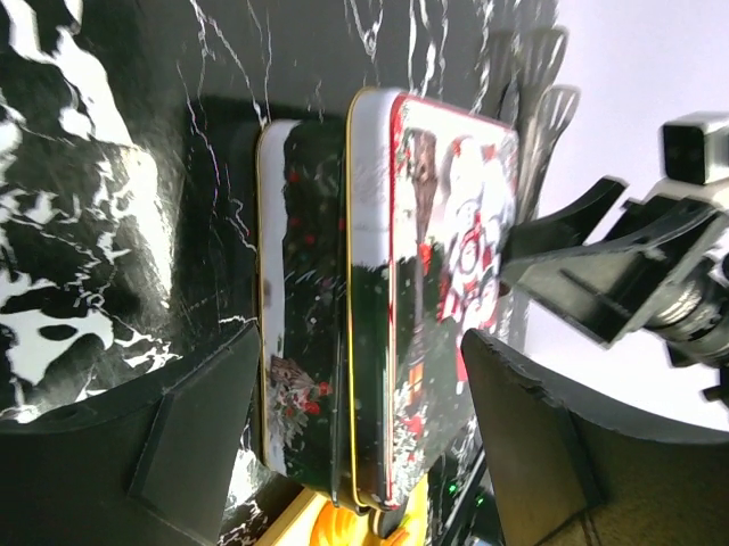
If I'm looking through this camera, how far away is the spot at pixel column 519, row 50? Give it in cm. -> 43.4 centimeters.
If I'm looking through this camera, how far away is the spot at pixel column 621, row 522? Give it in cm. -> 6.6 centimeters.
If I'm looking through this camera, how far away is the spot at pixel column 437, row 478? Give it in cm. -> 47.7 centimeters.
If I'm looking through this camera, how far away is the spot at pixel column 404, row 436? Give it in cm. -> 18.5 centimeters.
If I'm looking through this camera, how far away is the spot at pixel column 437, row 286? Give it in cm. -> 19.3 centimeters.
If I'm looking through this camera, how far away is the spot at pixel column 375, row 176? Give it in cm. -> 15.0 centimeters.
